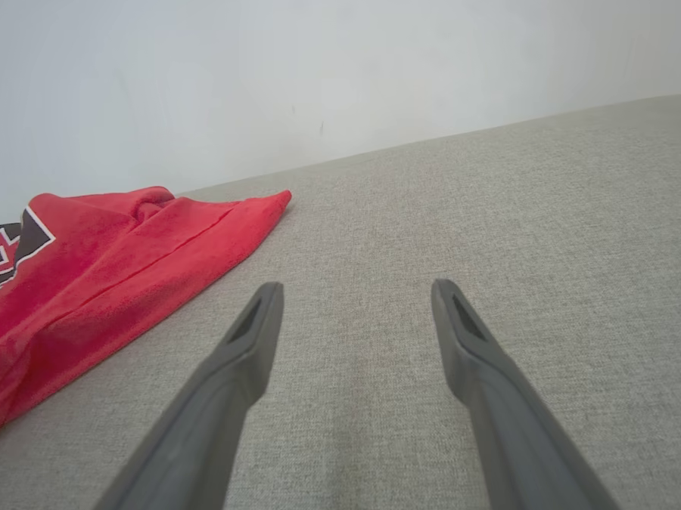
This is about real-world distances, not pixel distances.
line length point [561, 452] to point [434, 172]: 0.290m
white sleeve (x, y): not in frame
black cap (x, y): no black cap in this image
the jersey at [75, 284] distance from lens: 0.239m
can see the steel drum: false
